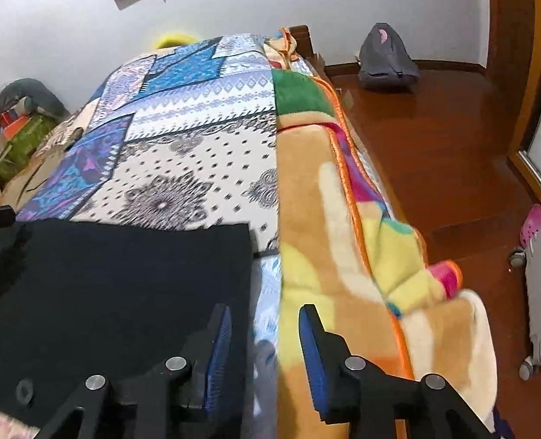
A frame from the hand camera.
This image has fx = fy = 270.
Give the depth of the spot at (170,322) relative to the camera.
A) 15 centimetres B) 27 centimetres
A
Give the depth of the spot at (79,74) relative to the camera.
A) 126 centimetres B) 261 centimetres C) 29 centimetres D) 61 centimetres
A
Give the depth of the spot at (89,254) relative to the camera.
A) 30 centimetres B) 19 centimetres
B
